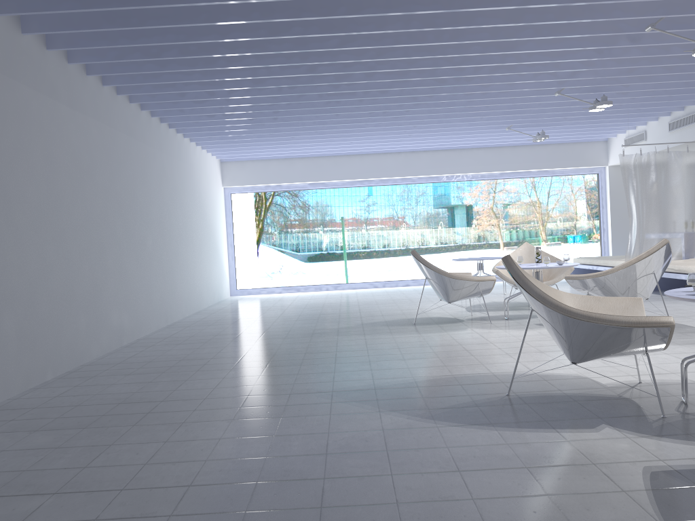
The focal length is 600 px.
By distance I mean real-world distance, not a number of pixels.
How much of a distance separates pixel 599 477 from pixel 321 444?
3.68 feet

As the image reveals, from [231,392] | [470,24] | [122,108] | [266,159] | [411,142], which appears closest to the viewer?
[231,392]

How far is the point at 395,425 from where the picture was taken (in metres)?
2.82

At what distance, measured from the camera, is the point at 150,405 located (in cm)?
345

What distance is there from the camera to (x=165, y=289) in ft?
23.6

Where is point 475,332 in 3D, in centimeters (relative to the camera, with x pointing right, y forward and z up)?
(115, 540, -65)

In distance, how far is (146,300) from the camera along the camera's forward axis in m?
6.51

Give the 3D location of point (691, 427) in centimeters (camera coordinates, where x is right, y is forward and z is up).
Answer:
(148, 258, -71)

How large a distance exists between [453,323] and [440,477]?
3.95m

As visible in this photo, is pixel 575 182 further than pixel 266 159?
Yes

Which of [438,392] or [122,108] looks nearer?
[438,392]

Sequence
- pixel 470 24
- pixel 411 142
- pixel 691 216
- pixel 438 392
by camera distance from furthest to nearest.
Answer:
pixel 411 142 → pixel 691 216 → pixel 470 24 → pixel 438 392

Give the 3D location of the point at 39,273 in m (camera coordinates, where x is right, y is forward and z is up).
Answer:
(-2.19, 4.27, -0.09)

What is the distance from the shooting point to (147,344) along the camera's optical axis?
5778mm

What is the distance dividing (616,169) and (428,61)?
22.0 ft

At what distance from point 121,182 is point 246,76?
5.35 ft

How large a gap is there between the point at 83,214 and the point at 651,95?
6568mm

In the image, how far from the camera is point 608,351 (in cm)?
282

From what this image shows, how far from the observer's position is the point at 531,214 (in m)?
12.7

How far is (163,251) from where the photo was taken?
7182mm

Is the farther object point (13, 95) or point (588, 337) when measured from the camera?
point (13, 95)

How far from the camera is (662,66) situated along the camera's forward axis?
20.7 feet

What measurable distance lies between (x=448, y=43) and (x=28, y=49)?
3.18 meters
